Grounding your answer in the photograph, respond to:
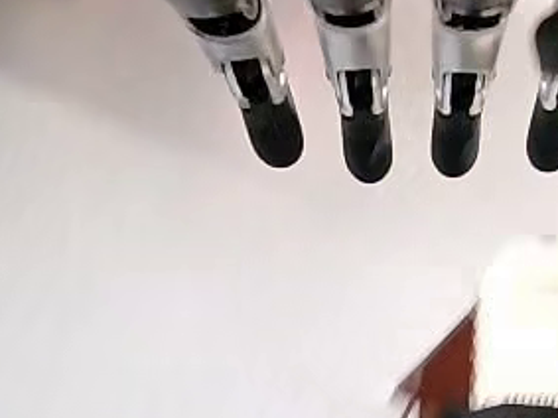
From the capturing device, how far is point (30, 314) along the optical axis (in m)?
0.46

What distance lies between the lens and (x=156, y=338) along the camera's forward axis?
17.78 inches

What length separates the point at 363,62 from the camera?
0.15m

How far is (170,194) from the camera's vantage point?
529 millimetres

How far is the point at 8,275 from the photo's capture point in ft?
1.55

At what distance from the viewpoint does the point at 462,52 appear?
0.464 feet

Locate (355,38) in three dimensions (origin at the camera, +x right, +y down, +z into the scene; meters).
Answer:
(0.017, -0.036, 0.141)

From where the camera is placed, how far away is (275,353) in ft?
1.48

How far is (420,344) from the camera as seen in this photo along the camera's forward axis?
18.28 inches

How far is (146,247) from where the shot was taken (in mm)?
497
